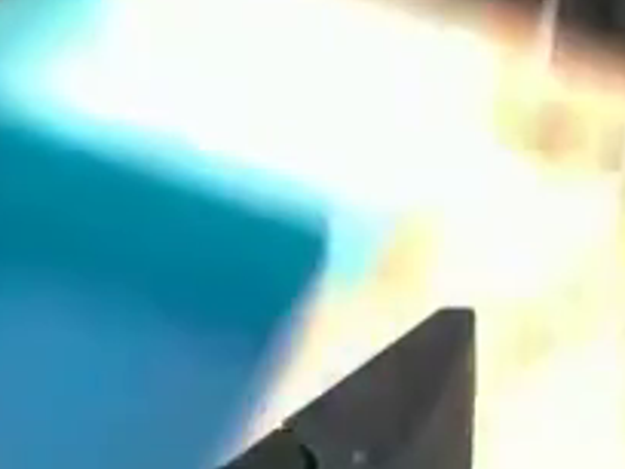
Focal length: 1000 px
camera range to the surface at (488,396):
0.490 m
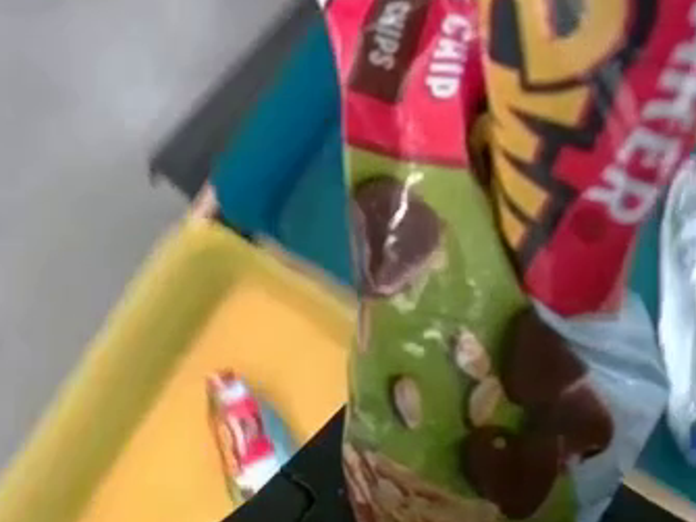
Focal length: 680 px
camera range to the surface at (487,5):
0.052 m
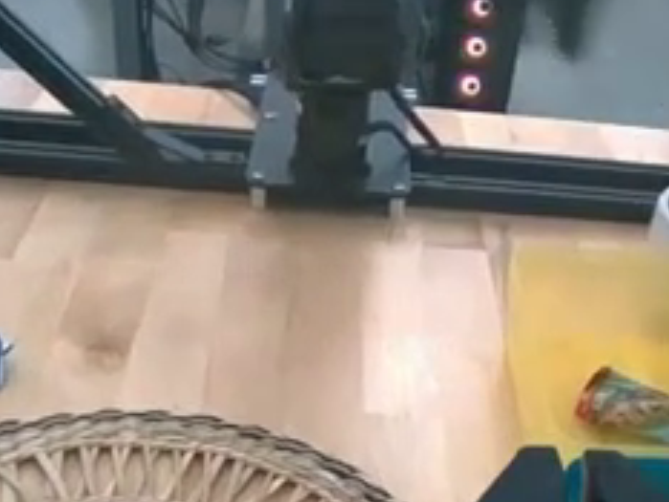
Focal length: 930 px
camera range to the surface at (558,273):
0.604 m
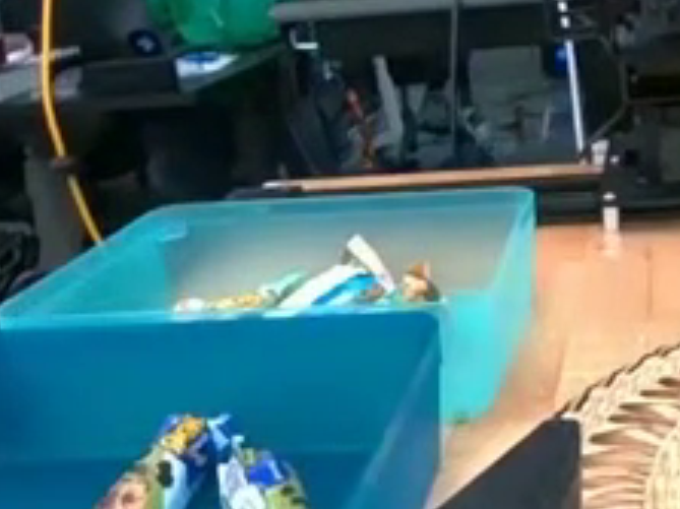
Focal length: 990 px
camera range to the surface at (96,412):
0.521 m
